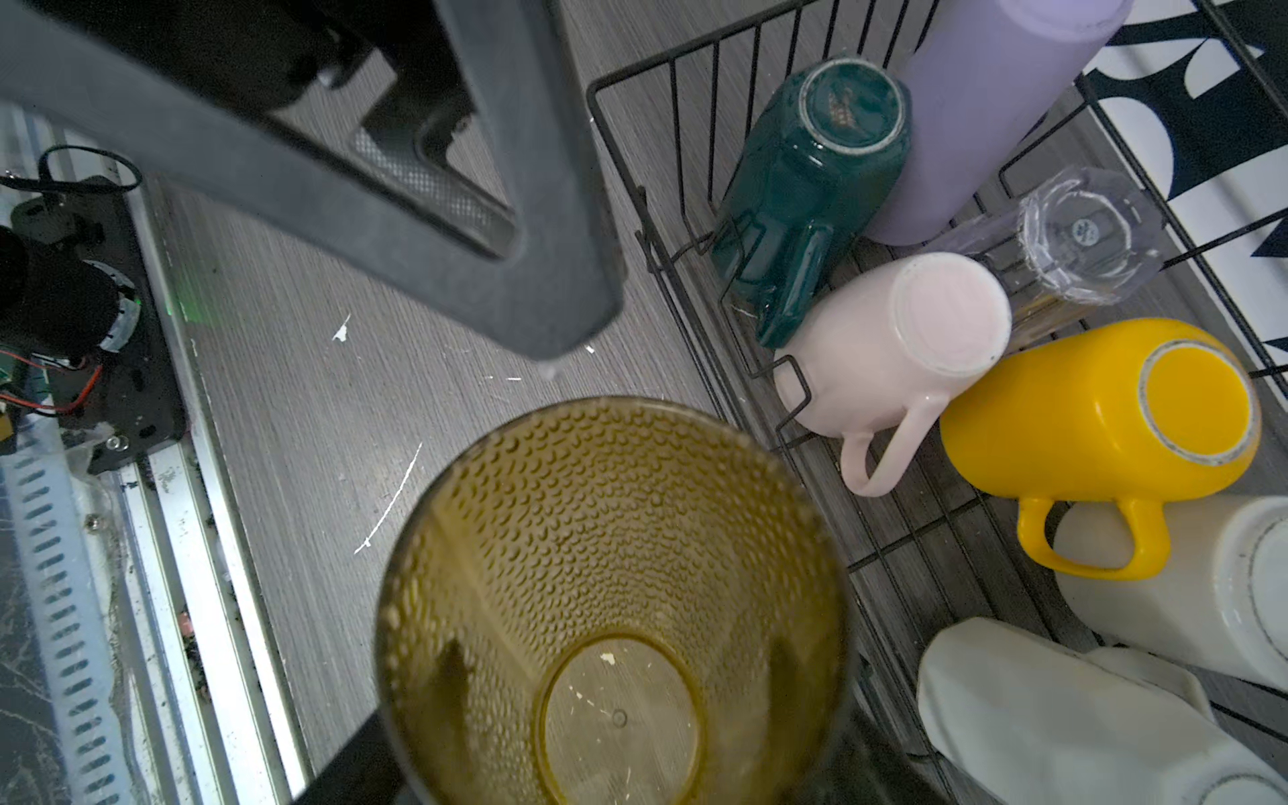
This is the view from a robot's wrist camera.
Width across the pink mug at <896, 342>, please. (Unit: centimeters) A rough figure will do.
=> 8cm.
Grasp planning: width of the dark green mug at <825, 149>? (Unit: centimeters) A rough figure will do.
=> 7cm.
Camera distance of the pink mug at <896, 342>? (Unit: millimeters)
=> 192mm.
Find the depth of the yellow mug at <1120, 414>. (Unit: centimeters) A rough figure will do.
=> 19cm.
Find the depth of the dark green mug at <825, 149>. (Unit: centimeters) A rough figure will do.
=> 20cm.
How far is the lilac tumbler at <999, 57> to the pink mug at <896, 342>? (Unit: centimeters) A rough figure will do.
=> 13cm.
